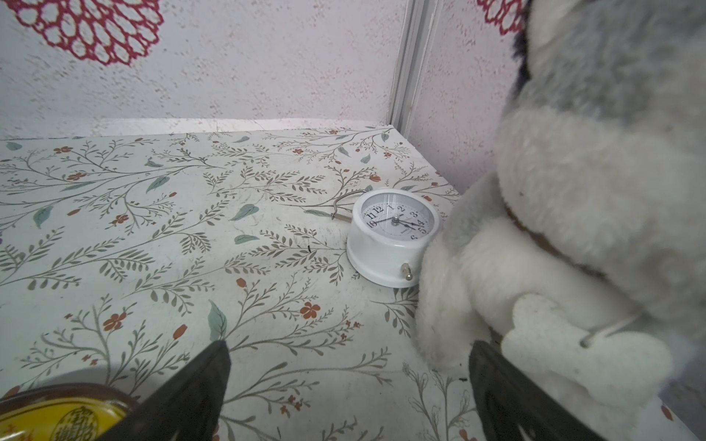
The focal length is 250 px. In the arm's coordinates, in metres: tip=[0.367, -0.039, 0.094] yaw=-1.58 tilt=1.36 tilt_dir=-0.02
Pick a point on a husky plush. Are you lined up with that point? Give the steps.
Husky plush: at (550, 273)
Where the gripper would land if it went straight down: (341, 426)
Offset right in the image: about 0.085 m
Offset up in the image: about 0.027 m
Image right, in the arm's axes = (cos(yaw), sin(yaw)) = (cos(-1.58), sin(-1.58)) = (-0.009, -1.000)
Image up, in the arm's axes = (-sin(yaw), cos(yaw)) = (1.000, -0.009)
Move = offset right * image right + offset up * image up = 0.085 * (-0.009, -1.000) + 0.027 * (1.000, -0.009) = (0.026, -0.085) m
Target = tip + move = (0.367, -0.039) + (0.026, -0.085) = (0.393, -0.124) m
Length of the move = sqrt(0.026^2 + (-0.085)^2) = 0.089 m
Lined up (within 0.02 m)? 0.089 >= 0.02, so no
